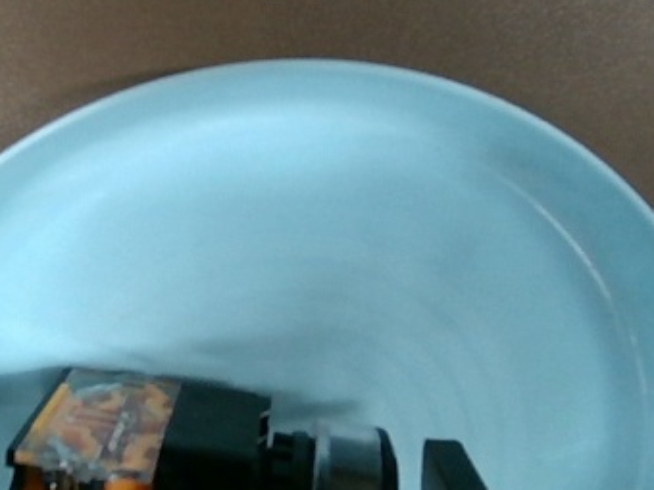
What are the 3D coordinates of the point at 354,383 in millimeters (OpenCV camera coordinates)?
(6, 29, 161)

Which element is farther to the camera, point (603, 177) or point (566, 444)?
point (566, 444)

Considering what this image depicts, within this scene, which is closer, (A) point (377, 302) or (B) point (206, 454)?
(B) point (206, 454)

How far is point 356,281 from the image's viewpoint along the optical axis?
15.4 cm

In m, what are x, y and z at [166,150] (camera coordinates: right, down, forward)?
(-0.030, -0.018, 0.136)

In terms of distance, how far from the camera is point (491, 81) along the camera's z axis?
154 millimetres

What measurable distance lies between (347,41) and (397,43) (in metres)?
0.010

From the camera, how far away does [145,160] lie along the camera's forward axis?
0.447ft

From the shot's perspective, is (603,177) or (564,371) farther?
(564,371)

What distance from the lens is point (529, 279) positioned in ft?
0.519

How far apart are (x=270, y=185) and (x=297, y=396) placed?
0.047m

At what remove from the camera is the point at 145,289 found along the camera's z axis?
14.6cm

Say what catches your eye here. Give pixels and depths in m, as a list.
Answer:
- orange switch (183,489): 0.127 m
- light blue plate (399,227): 0.151 m

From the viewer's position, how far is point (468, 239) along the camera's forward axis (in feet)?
0.504

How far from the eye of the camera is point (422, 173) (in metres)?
0.147

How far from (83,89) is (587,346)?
116mm

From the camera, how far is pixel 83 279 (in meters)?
0.143

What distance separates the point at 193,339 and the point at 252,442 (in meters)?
0.027
